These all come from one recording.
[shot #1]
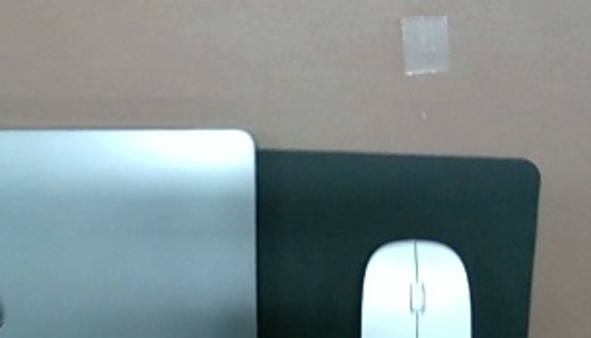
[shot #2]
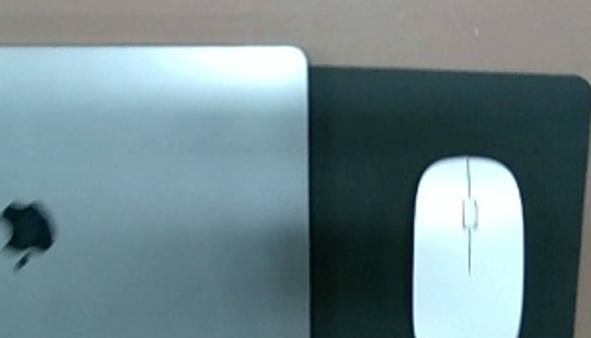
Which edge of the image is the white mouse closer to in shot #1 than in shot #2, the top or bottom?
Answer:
bottom
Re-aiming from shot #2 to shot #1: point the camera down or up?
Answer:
up
